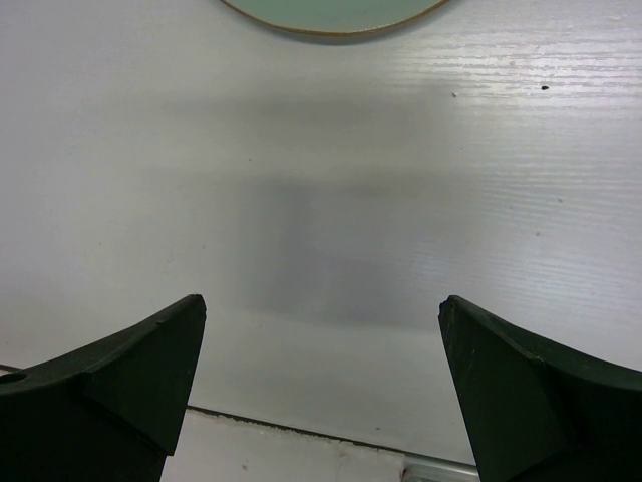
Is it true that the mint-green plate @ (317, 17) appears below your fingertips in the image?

no

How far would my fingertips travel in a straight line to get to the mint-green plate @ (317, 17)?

136 mm

